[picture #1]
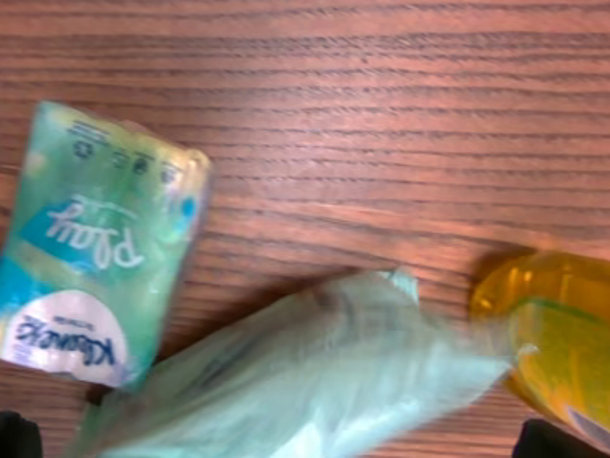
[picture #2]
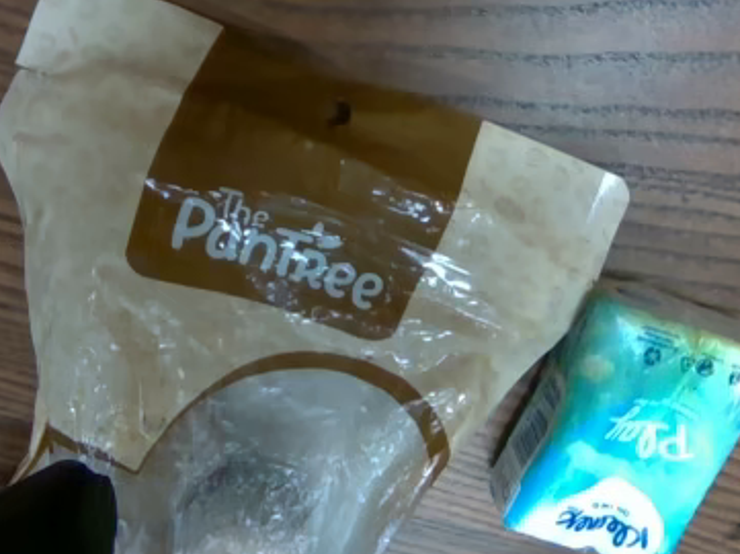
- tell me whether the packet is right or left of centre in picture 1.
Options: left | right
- left
